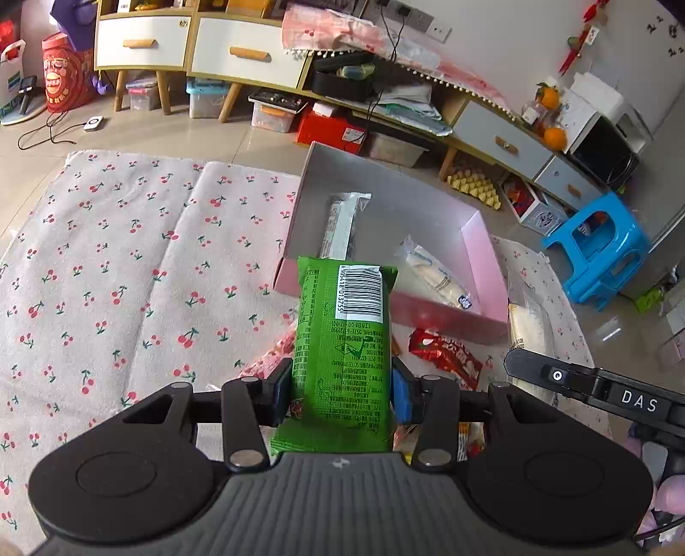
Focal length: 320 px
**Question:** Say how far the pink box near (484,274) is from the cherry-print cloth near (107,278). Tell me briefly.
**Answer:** Just about 41.3 centimeters.

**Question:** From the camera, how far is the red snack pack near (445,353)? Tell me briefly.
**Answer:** Close to 27.3 centimeters.

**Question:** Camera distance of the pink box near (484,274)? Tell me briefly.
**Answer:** The camera is 37.5 centimeters from the pink box near (484,274).

